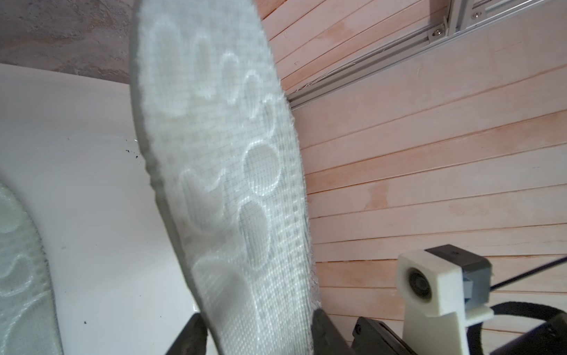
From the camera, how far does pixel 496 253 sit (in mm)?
510

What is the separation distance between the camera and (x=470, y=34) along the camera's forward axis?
0.519m

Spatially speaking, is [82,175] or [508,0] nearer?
[82,175]

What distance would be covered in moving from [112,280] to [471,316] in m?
0.273

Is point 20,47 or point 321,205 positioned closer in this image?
point 20,47

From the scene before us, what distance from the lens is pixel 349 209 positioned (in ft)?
2.085

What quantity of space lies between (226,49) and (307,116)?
61.4 cm

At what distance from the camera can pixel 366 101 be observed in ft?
1.987

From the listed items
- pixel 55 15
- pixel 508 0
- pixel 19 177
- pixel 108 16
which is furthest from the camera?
pixel 508 0

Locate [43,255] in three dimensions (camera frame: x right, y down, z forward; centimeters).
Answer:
(-18.3, 5.5, 15.7)

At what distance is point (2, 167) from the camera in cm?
15.1

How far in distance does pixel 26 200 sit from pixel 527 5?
0.762m

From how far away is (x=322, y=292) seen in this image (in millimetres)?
670

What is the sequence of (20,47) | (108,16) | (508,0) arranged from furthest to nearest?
(508,0), (108,16), (20,47)

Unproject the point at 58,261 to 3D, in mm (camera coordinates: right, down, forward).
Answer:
(-179, 63, 166)

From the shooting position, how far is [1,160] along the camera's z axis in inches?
5.93

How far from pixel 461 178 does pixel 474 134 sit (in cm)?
8.4

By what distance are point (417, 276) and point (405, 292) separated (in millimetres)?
19

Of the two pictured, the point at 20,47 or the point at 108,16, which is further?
the point at 108,16

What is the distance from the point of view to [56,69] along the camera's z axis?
0.655ft

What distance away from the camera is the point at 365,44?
1.781ft

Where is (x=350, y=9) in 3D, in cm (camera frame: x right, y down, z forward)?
(11.6, -27.6, 44.0)

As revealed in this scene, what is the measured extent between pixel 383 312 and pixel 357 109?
48.0 cm
